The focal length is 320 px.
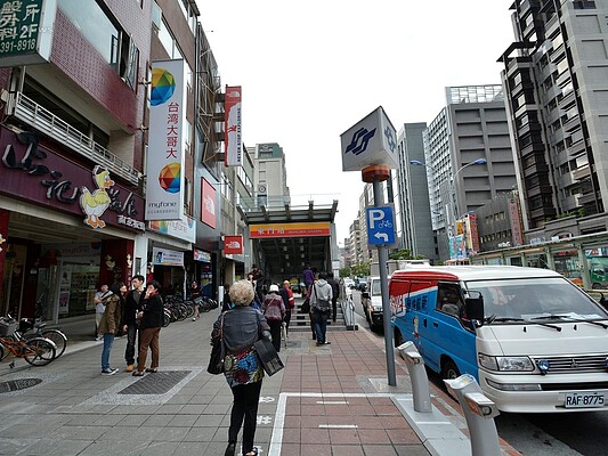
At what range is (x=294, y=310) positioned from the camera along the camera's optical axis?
16.0 m

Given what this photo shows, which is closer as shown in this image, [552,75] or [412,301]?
[412,301]

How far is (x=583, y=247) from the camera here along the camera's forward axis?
12357 mm

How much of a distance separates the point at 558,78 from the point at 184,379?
151ft

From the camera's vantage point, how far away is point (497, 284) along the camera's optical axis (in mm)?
4814

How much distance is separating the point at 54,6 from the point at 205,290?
54.8ft

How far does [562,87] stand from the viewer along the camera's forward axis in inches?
1367

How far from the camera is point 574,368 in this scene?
3.61m

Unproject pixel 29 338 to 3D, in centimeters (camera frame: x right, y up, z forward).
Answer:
(-670, -268, 760)

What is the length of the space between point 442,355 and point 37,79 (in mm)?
11599

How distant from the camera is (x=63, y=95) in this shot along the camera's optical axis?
9.20m

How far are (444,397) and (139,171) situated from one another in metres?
12.0

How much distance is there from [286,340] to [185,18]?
19.0m

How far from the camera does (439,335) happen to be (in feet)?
17.0

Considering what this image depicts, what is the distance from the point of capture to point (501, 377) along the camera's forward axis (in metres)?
3.66

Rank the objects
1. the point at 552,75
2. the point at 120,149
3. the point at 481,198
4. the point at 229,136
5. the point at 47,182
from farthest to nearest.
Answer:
the point at 481,198
the point at 552,75
the point at 229,136
the point at 120,149
the point at 47,182

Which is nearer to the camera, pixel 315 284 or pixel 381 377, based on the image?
pixel 381 377

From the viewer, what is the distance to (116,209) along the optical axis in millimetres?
9812

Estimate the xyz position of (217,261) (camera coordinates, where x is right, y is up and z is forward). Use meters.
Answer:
(-5.89, -2.28, 21.41)

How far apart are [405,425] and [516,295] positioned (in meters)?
2.40

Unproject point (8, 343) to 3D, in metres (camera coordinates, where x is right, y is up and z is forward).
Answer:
(-6.28, -2.46, 6.62)

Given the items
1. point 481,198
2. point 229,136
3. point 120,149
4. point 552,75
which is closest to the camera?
point 120,149

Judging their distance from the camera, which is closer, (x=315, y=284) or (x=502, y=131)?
(x=315, y=284)
